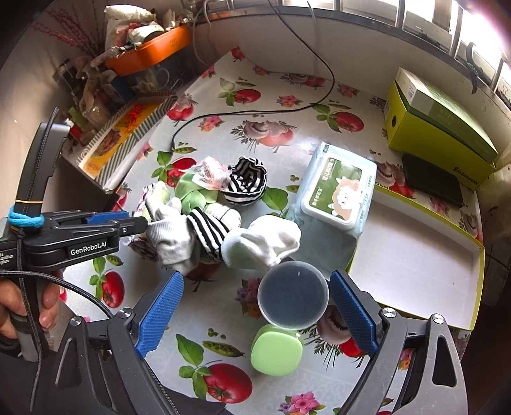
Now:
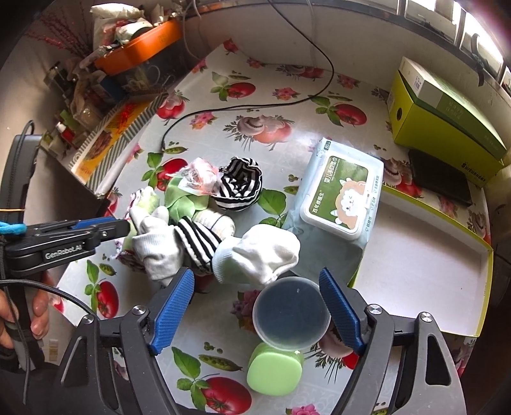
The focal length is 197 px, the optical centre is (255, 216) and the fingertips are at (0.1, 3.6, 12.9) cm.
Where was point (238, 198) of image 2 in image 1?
[245, 193]
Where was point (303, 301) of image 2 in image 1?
[303, 284]
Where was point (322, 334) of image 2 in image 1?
[319, 315]
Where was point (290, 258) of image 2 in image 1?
[292, 244]
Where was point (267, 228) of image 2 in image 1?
[272, 218]
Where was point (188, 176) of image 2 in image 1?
[201, 172]
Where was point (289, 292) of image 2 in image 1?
[291, 276]
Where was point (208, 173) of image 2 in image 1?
[218, 170]
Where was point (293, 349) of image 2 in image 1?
[294, 329]
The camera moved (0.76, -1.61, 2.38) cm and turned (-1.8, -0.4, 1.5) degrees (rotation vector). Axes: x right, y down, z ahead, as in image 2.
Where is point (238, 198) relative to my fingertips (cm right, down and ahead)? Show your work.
In image 1: (245, 193)
Lens distortion: small
Corrected for the turn = (245, 193) rotated by (1.8, 0.4, -1.5) degrees = (246, 187)
Parallax in y = 187 - 198 = -11 px
Pixels from centre = 187 - 216 = -29 px
Depth = (focal length * move down - pixels from centre * move ahead) / parallax = (197 * (-1.61) - (-29) * 2.38) / (-11) = (-317.17 - (-69.02)) / (-11) = -248.15 / (-11) = 22.6 cm
Right of the camera = (x - centre x) * depth / focal length = (238 - 255) * 22.6 / 197 = -2.0 cm
Down from the camera = (y - centre y) * depth / focal length = (198 - 216) * 22.6 / 197 = -2.1 cm
Offset = (right, down, depth) - fingertips = (-2.0, -2.1, 22.6) - (0.1, 3.6, 12.9) = (-2.1, -5.7, 9.7) cm
Between the fingers? no
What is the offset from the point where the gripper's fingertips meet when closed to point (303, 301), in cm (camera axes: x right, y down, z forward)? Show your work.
In image 1: (303, 284)
Lens distortion: too large to triangulate
Depth by eye: about 15.8 cm
Right of the camera: about 4.3 cm
Down from the camera: about 7.5 cm
Offset = (right, down, depth) - fingertips = (4.3, 7.5, 15.8) - (0.1, 3.6, 12.9) = (4.2, 3.9, 2.9) cm
Between the fingers? no
